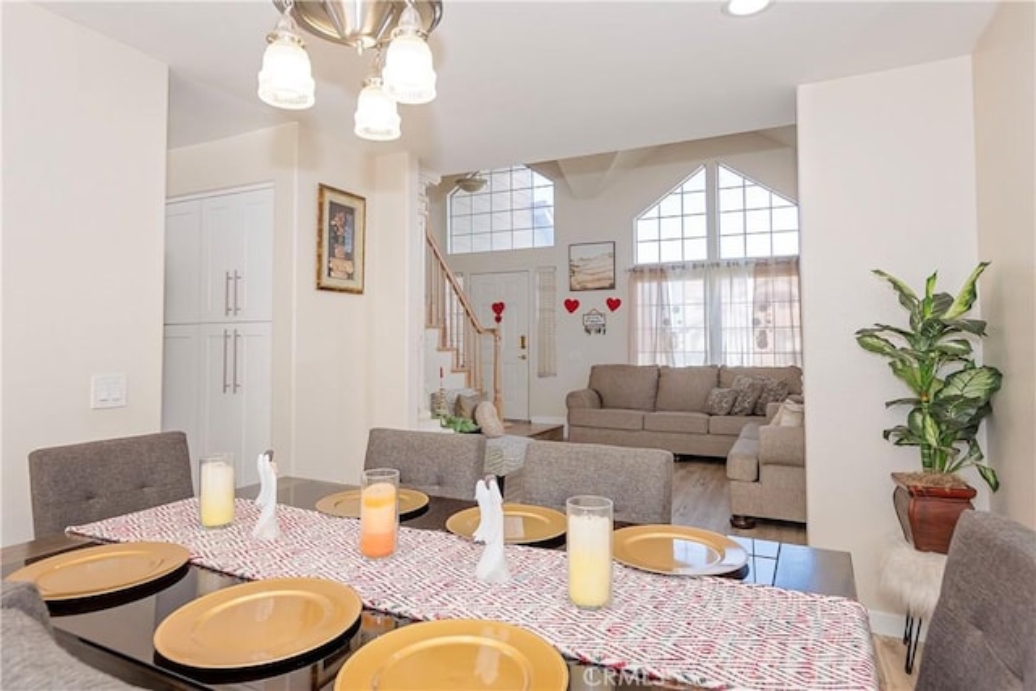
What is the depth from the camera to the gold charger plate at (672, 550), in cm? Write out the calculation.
Edge pixels: (612, 550), (745, 550)
Real size parallel to the image plane ~ 28.2 cm
Size in pixels = 745 - 612 = 133 px
Focal length ~ 560 px
Depth = focal length * real size / size in pixels = 560 * 28.2 / 133 = 118.7 cm
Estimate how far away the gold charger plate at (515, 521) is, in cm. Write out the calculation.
Edge pixels: (446, 519), (567, 529)
Real size parallel to the image plane ~ 29.7 cm
Size in pixels = sqrt((567 - 446)**2 + (529 - 519)**2) = 121 px
Depth = focal length * real size / size in pixels = 560 * 29.7 / 121 = 137.5 cm
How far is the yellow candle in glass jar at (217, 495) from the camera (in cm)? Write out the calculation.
Edge pixels: (217, 454), (216, 528)
Real size parallel to the image plane ~ 17.8 cm
Size in pixels = sqrt((217 - 216)**2 + (528 - 454)**2) = 74 px
Depth = focal length * real size / size in pixels = 560 * 17.8 / 74 = 134.7 cm
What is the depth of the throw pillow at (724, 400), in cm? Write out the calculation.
Edge pixels: (706, 401), (735, 401)
Real size parallel to the image plane ~ 30.6 cm
Size in pixels = 735 - 706 = 29 px
Depth = focal length * real size / size in pixels = 560 * 30.6 / 29 = 590.9 cm
